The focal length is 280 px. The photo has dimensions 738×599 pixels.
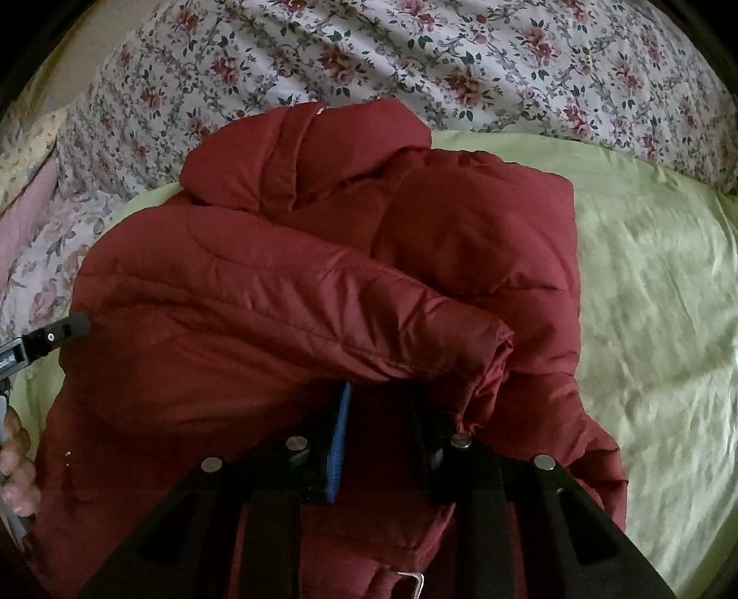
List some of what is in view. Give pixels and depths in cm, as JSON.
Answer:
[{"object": "red jacket", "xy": [323, 276], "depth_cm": 10.8}]

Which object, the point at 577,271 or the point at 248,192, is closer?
the point at 577,271

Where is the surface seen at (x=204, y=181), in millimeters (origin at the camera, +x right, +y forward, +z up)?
(-171, 224, 135)

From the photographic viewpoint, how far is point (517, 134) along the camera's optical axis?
249 mm

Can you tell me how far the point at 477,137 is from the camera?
0.26 m

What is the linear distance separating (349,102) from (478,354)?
31.8cm

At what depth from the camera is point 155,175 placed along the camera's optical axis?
334 millimetres

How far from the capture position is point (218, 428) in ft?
0.33

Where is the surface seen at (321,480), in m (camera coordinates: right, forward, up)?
(-0.014, 0.063, -0.042)

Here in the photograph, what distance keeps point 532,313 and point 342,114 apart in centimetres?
21.7

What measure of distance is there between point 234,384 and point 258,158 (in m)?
0.21

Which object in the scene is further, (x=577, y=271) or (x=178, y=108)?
(x=178, y=108)

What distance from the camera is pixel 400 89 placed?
0.24 meters

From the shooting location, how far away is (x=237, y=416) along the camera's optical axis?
10.3 cm

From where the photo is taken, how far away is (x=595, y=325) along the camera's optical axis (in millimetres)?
136

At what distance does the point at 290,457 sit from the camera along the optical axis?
0.222 ft

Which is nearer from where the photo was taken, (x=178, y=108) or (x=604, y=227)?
(x=604, y=227)
